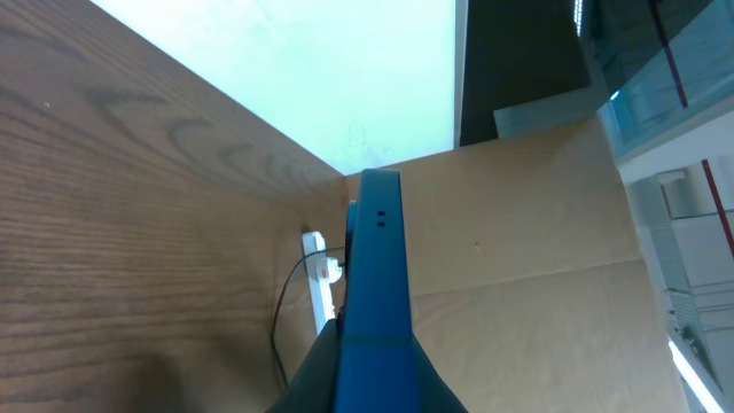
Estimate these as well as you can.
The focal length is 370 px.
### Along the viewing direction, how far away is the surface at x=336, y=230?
1.012 m.

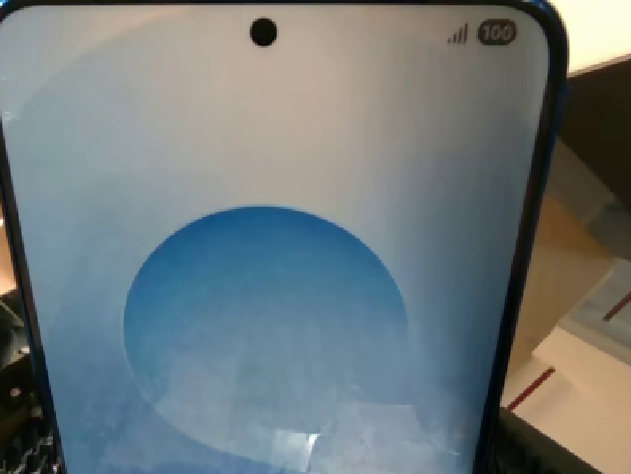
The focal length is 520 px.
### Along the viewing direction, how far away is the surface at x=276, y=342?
0.082 m.

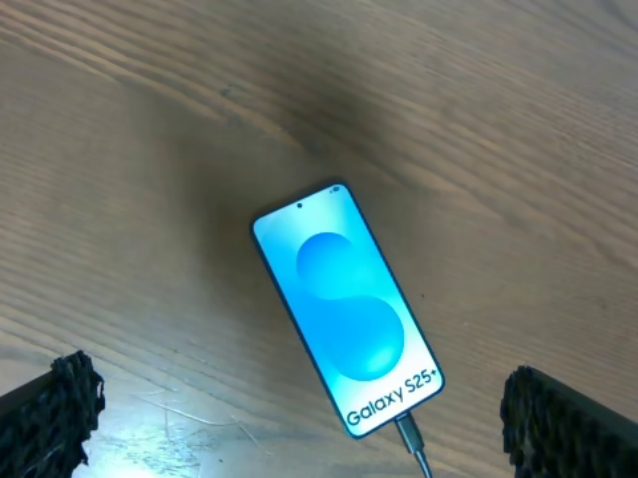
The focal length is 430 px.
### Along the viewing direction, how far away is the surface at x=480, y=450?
0.295 m.

